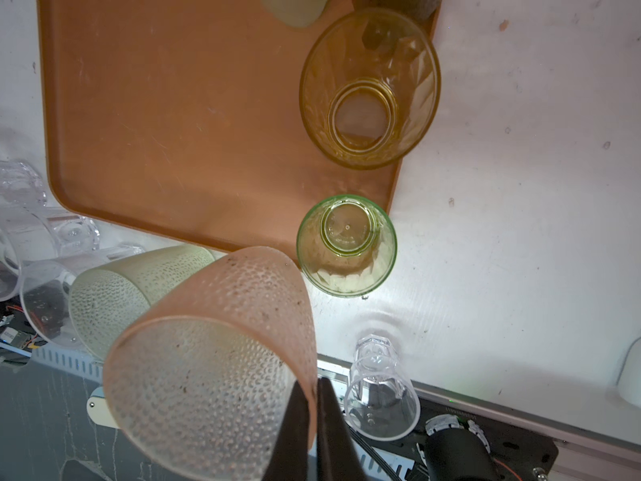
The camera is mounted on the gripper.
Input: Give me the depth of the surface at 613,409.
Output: I'd estimate 280 millimeters.
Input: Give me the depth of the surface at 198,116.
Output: I'd estimate 266 millimeters.
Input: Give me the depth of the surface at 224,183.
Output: I'd estimate 278 millimeters.
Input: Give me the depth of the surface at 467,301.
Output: I'd estimate 276 millimeters.
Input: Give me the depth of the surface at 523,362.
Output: I'd estimate 282 millimeters.
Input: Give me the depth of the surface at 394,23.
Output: I'd estimate 155 millimeters.
